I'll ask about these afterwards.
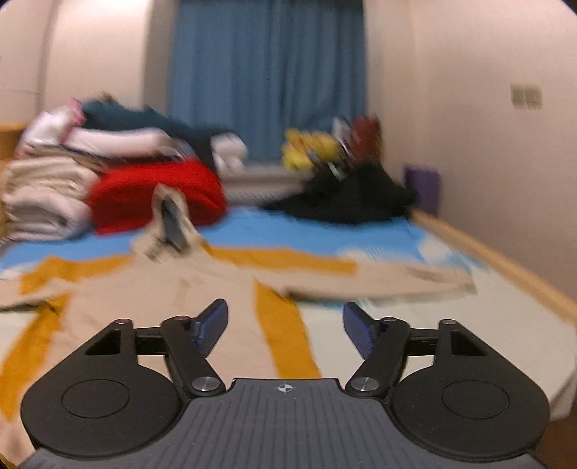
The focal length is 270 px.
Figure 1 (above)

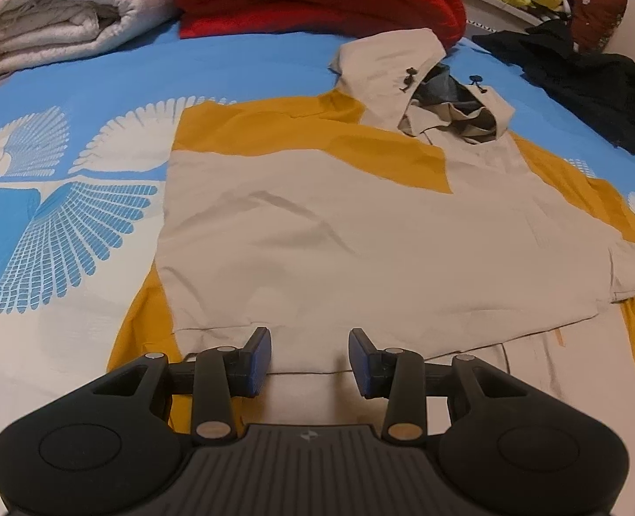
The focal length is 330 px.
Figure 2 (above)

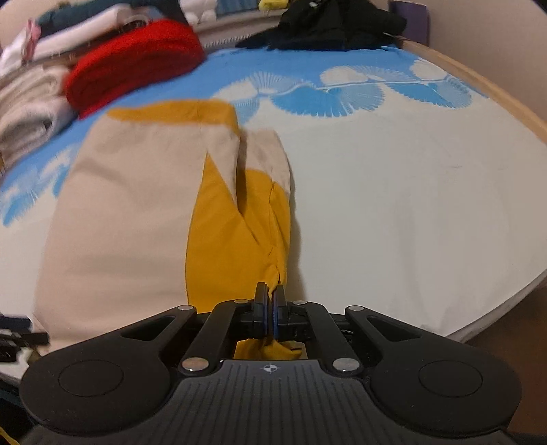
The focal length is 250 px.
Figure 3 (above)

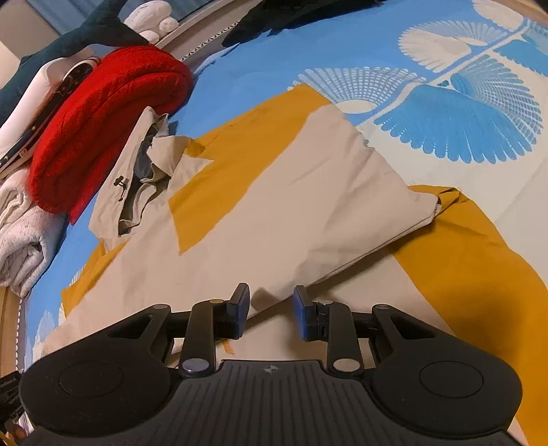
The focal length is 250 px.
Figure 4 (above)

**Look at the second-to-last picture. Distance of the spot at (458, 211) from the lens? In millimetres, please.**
260 mm

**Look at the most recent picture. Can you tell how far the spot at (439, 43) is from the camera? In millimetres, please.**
276 mm

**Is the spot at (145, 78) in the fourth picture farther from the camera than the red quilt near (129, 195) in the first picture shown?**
no

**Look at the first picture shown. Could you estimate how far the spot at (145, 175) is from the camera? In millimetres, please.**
930 mm

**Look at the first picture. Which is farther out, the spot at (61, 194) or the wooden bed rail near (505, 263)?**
the spot at (61, 194)

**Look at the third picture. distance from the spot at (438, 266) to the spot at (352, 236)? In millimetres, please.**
100 mm

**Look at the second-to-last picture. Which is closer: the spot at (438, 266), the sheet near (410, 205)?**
the spot at (438, 266)

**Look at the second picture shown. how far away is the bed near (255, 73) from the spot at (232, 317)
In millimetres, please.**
386 mm

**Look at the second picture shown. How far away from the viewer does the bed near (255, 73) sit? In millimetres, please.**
430 mm

